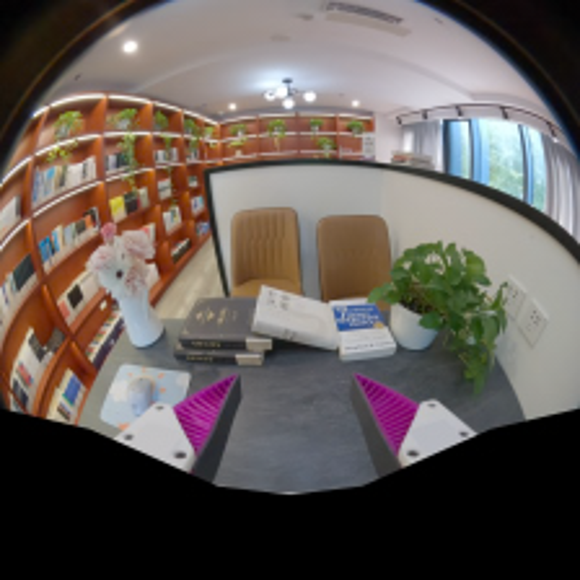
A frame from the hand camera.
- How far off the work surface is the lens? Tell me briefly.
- It's 0.427 meters up.
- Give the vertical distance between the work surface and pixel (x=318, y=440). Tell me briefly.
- It's 0.000 meters up.
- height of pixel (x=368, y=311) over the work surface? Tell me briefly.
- It's 0.032 meters up.
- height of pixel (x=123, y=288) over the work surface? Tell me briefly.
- It's 0.217 meters up.
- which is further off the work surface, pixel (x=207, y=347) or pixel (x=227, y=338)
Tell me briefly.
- Pixel (x=227, y=338) is higher.
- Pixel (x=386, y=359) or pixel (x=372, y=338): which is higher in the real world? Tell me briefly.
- It's pixel (x=372, y=338).
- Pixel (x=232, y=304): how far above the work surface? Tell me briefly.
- Its height is 0.070 meters.
